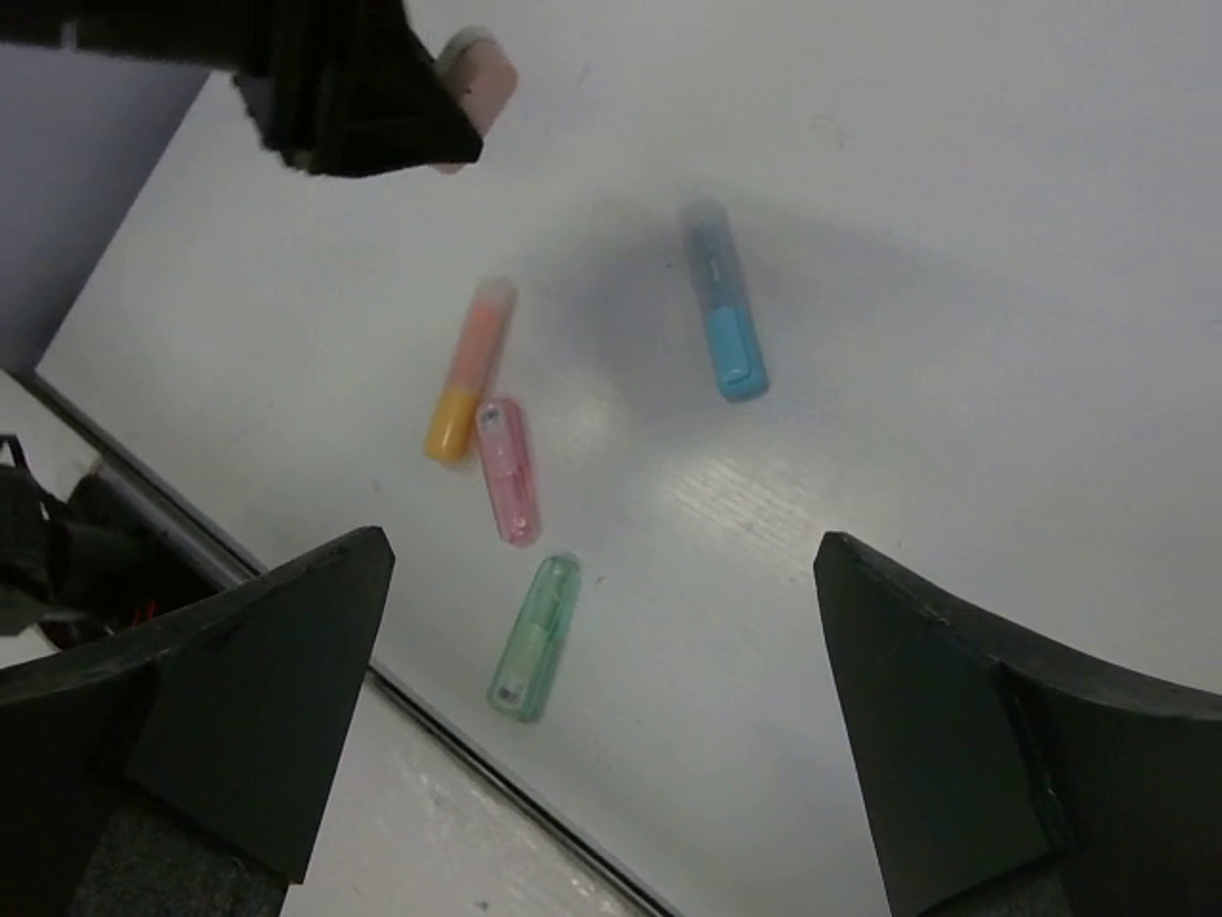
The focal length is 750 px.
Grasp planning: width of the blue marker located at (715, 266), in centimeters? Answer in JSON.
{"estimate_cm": 2.4}

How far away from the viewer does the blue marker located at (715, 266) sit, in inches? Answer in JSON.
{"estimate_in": 15.7}

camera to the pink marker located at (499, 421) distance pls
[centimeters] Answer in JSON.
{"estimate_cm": 42.5}

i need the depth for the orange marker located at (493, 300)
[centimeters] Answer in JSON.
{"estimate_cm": 45.4}

